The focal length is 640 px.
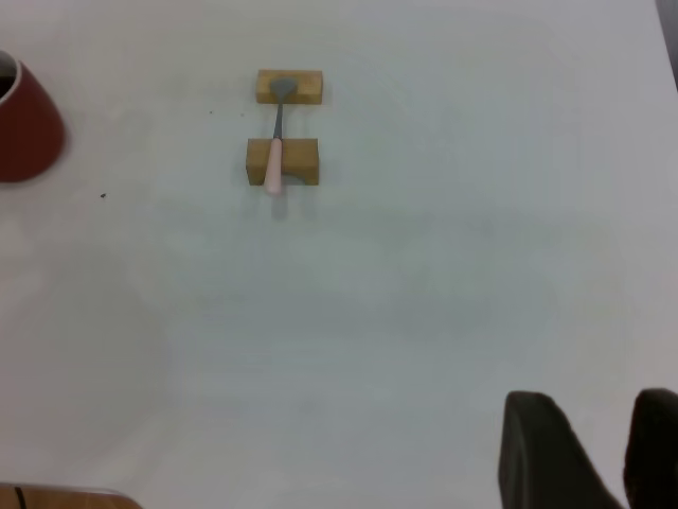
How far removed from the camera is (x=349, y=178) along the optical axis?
574 mm

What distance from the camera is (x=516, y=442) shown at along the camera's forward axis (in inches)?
4.12

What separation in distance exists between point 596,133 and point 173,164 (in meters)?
0.39

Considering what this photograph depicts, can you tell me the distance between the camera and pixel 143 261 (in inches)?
20.84

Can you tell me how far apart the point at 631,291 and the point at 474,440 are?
18.5 cm

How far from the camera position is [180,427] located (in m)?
0.46

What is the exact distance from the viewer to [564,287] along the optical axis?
1.725ft

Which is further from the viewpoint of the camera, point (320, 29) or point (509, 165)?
point (320, 29)

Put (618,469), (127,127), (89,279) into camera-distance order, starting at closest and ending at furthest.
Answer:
(618,469) → (89,279) → (127,127)

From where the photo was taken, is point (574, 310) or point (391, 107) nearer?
point (574, 310)

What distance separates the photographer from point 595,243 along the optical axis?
1.794 feet

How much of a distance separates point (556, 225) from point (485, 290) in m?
0.09

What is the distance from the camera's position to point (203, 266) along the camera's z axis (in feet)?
1.73

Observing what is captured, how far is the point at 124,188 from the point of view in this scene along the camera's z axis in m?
0.56

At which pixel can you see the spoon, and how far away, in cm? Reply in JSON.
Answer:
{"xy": [275, 150], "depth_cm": 54.8}

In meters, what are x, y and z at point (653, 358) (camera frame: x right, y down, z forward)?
(0.244, 0.076, 0.498)

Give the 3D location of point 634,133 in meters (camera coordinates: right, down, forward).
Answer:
(0.280, -0.118, 0.606)

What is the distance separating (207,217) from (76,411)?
0.18m
